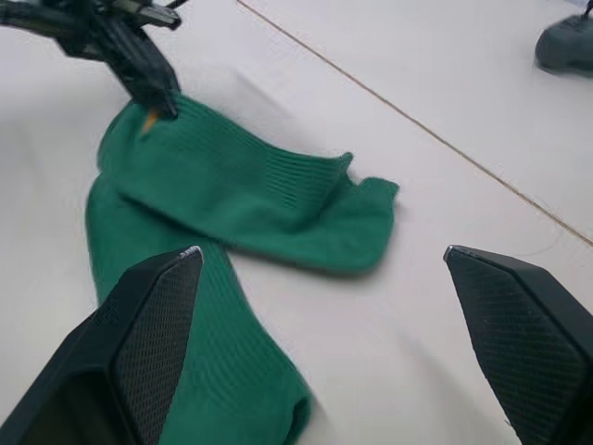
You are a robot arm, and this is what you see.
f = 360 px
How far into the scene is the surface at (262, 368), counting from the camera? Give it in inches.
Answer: The depth is 6.9 in.
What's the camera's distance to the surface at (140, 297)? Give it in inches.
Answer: Depth: 2.7 in.
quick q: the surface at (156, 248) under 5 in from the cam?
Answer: No
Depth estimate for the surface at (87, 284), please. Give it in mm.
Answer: 209 mm or so.
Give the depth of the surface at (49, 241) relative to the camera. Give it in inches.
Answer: I'd estimate 8.9 in.
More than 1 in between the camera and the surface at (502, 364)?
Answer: Yes
